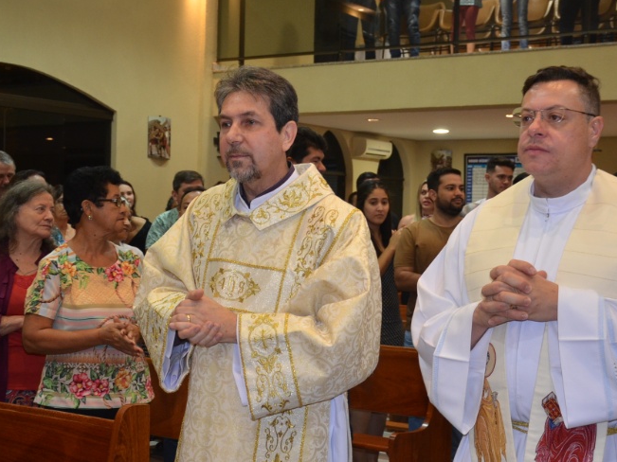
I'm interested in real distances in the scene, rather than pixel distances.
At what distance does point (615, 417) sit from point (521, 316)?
332 millimetres

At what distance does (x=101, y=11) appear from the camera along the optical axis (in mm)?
9156

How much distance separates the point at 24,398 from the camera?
11.8 ft

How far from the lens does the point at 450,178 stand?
5.16 metres

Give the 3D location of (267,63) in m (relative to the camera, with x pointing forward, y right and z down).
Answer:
(10.20, -0.46, -1.91)

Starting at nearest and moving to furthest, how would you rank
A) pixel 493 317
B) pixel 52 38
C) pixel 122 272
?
1. pixel 493 317
2. pixel 122 272
3. pixel 52 38

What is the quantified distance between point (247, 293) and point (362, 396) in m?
1.71

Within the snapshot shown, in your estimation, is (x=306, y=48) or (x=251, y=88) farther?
(x=306, y=48)

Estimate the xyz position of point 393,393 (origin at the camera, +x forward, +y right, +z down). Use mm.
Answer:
(3906, 371, 705)

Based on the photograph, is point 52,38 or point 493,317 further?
point 52,38

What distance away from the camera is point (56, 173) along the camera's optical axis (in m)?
8.77

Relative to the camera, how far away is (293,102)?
245cm

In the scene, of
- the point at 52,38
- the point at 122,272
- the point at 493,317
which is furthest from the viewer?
the point at 52,38

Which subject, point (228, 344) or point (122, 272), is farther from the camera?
point (122, 272)

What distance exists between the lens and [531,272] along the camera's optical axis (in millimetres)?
2196

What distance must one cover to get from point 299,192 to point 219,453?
0.72m

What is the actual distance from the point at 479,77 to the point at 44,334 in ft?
20.9

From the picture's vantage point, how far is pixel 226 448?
93.1 inches

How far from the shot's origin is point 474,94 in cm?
871

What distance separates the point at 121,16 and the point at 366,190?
5.02 m

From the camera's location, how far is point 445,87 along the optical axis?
888 cm

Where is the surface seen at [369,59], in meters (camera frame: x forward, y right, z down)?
(9.51, 0.65, -1.84)

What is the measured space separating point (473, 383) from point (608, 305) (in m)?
0.42
